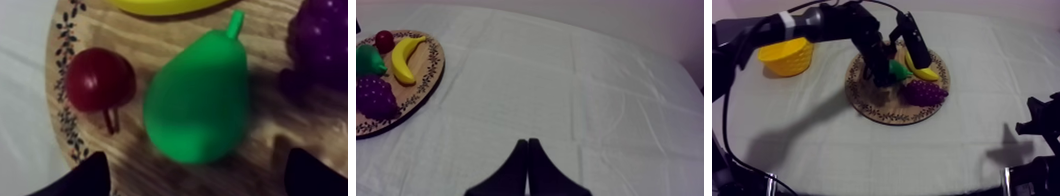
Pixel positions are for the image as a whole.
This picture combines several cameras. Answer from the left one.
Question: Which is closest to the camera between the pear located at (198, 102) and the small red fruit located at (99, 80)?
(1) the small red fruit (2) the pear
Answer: (2) the pear

